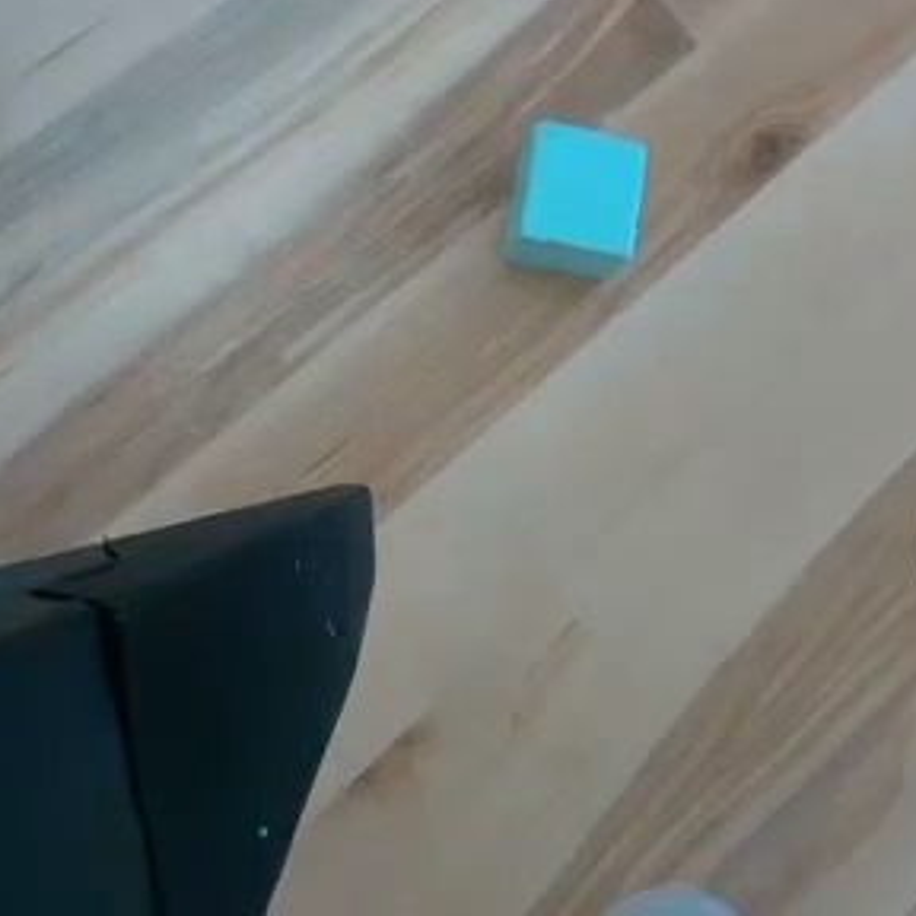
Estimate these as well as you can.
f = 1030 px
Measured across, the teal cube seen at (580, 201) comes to 3.1 cm.
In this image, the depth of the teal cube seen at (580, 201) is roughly 25.7 cm.
